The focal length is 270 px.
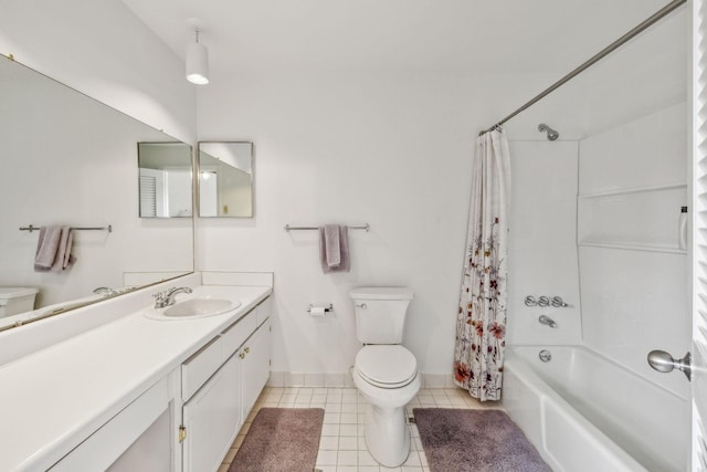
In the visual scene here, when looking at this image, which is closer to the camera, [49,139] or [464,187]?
[49,139]

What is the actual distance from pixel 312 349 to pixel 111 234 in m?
1.47

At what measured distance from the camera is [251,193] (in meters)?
2.01

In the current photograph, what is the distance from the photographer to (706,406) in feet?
1.91

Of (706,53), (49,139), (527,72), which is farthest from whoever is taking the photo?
(527,72)

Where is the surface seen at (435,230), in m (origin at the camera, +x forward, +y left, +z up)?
(2.03, -0.63, 0.04)

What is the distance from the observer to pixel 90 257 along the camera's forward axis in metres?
1.28

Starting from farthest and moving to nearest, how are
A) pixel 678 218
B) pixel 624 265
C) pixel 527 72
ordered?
pixel 527 72
pixel 624 265
pixel 678 218

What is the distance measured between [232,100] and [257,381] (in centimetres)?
203

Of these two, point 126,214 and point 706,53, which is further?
point 126,214

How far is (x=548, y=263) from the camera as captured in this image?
1.96m

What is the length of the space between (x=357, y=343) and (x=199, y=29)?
2.30m

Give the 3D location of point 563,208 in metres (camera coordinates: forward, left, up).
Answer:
(1.95, -1.53, 0.20)

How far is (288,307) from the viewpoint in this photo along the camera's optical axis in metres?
2.06

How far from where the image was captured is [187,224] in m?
1.96

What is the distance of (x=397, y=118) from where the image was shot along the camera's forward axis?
2.00 meters

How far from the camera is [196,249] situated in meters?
2.05

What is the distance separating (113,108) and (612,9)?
2.67 meters

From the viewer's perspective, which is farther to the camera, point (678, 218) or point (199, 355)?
point (678, 218)

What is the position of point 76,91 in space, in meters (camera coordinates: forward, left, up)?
(1.21, 1.25, 0.65)

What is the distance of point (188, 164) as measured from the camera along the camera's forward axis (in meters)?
1.95

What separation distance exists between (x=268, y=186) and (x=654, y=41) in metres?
2.54

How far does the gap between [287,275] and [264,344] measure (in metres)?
0.51
